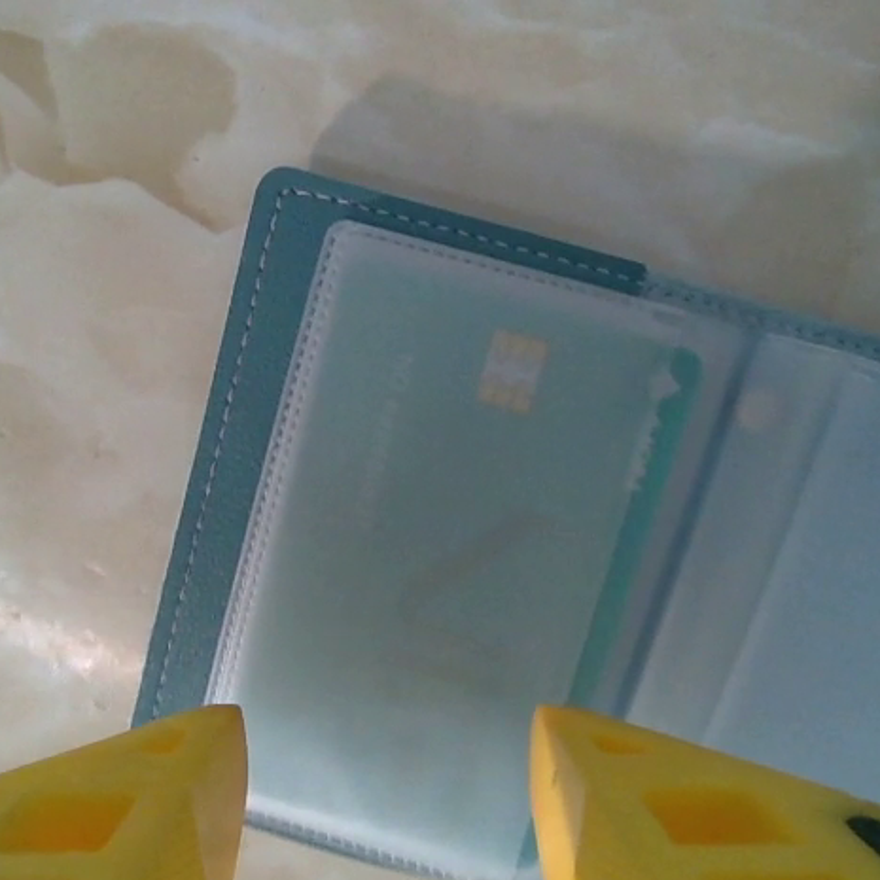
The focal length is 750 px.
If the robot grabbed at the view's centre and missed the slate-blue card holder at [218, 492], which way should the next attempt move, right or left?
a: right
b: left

b: left

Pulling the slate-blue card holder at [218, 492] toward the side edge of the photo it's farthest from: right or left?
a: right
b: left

a: right

